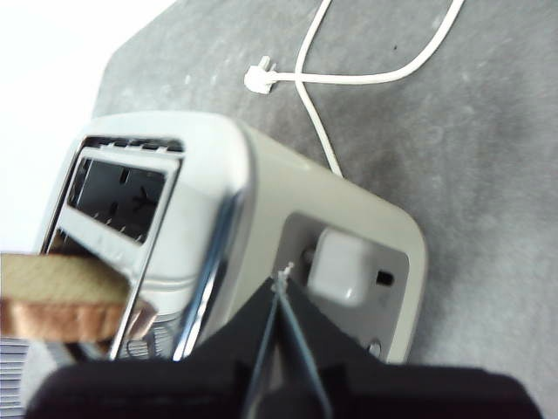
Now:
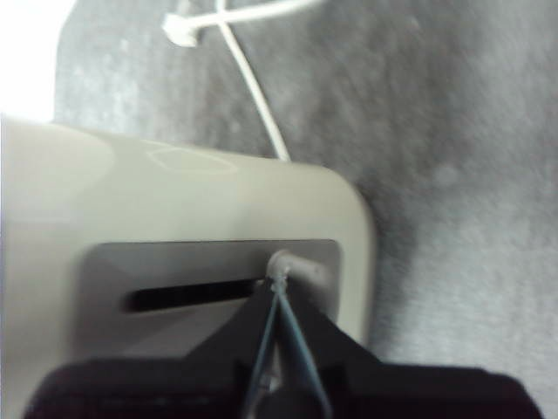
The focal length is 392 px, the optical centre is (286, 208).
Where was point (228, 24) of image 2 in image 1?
[304, 83]
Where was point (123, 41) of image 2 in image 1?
[186, 76]
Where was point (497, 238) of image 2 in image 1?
[523, 272]
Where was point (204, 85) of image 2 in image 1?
[269, 126]
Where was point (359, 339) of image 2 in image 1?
[407, 339]
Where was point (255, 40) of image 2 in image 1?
[326, 99]
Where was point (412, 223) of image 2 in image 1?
[455, 255]
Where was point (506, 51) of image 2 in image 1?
[539, 141]
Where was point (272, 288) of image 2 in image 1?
on the gripper
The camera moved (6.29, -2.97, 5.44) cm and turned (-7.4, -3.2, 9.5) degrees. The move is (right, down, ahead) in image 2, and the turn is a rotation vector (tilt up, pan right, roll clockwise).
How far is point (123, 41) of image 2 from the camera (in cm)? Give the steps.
In image 1: (186, 76)
Lens distortion: small
Without the rotation = (186, 76) rotated by (7.4, 3.2, -9.5) degrees = (179, 37)
Disparity in x = 179 - 123 = 56 px
Pixels from centre = 179 - 286 = -107 px
Depth = (focal length × move right - pixels from centre × move ahead) / disparity = (392 × 6.29 - (-107) × 5.44) / 56 = (2465.68 - (-582.08)) / 56 = 3047.76 / 56 = 54.4 cm
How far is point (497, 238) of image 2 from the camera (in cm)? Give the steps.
In image 1: (523, 272)
Lens distortion: small
Without the rotation = (523, 272) rotated by (7.4, 3.2, -9.5) degrees = (556, 180)
Disparity in x = 556 - 497 = 59 px
Pixels from centre = 556 - 286 = 270 px
Depth = (focal length × move right - pixels from centre × move ahead) / disparity = (392 × 6.29 - 270 × 5.44) / 59 = (2465.68 - 1468.8) / 59 = 996.88 / 59 = 16.9 cm
